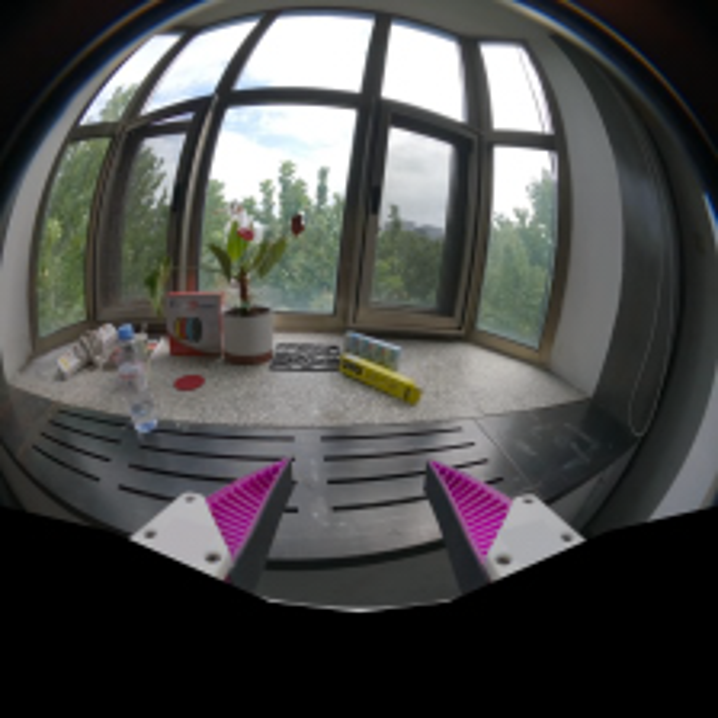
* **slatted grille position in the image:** column 354, row 456
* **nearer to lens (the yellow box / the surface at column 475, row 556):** the surface at column 475, row 556
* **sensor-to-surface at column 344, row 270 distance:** 1.175 m
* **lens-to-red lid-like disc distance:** 0.647 m
